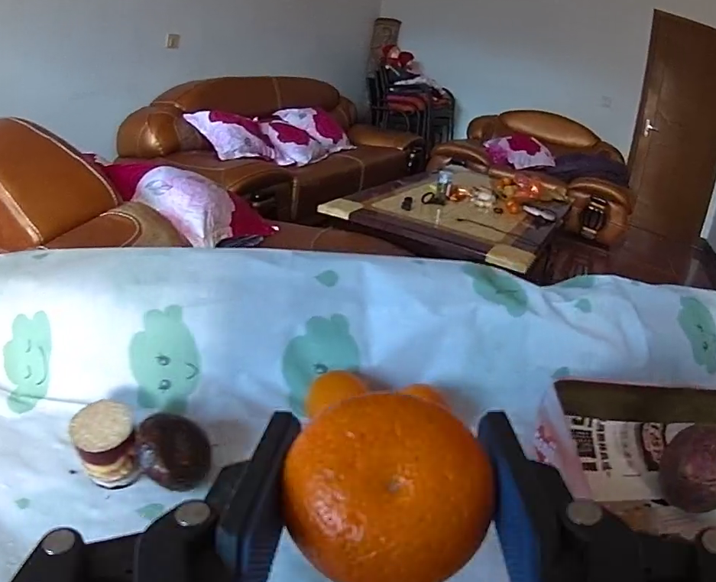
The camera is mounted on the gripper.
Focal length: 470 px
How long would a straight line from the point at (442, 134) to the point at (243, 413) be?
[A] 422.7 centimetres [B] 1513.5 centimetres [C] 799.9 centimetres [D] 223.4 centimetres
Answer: [A]
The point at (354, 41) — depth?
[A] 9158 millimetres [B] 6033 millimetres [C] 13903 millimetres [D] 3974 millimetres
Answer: [D]
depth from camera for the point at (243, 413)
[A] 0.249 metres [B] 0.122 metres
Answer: [A]
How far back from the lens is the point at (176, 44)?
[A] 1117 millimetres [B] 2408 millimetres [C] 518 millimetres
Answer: [B]
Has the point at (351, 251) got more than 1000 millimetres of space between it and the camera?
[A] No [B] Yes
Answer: [B]
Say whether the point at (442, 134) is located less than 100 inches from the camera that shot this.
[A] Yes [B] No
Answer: [B]
